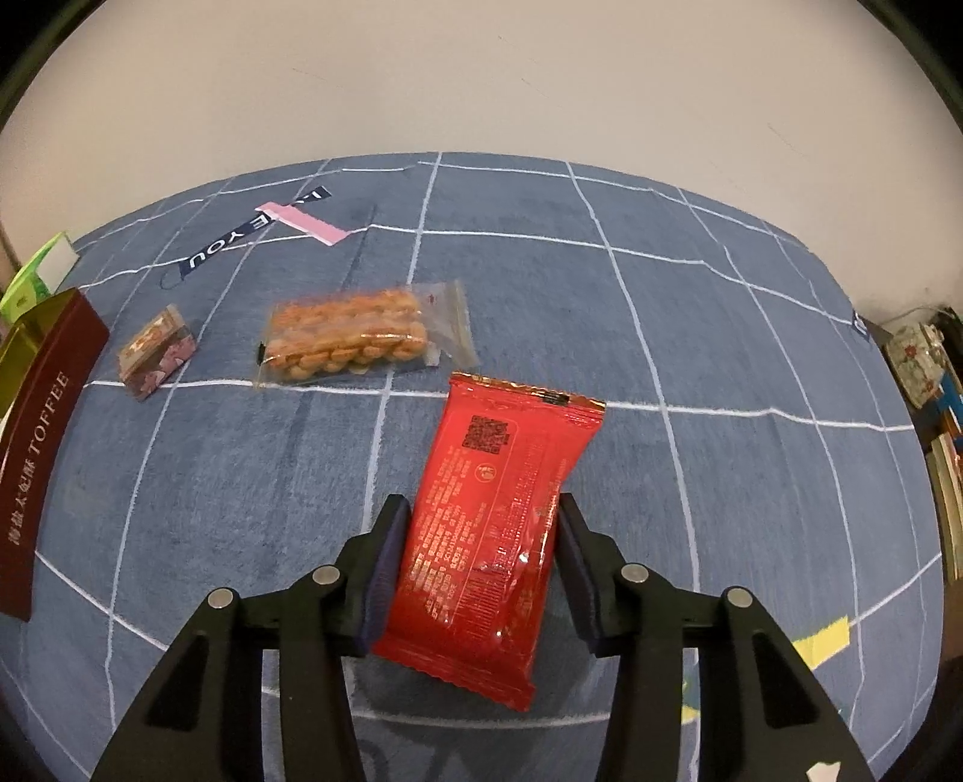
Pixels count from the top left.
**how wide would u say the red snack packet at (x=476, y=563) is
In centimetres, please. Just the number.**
4.2

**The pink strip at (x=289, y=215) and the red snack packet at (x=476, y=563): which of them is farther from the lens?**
pink strip

